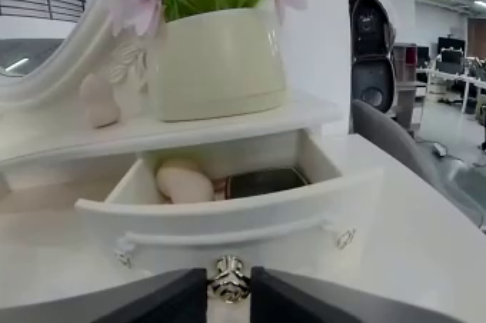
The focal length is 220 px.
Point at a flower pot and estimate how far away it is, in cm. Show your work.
Location: (216, 66)
Edges: (207, 13), (222, 117)
Span in the image = √((222 − 207)² + (117 − 13)²) = 105 px
True span ≈ 7.5 cm
Depth = focal length × true span ÷ span in the image = 220 × 7.5 ÷ 105 = 15.7 cm
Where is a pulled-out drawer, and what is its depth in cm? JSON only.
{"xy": [223, 209], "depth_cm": 10.2}
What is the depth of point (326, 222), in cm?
10.7
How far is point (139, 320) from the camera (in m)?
0.061
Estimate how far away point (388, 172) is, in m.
0.219
